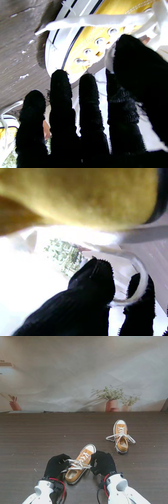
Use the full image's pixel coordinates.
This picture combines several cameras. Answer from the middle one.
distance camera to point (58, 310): 0.071 metres
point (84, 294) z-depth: 0.076 metres
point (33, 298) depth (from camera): 0.575 metres
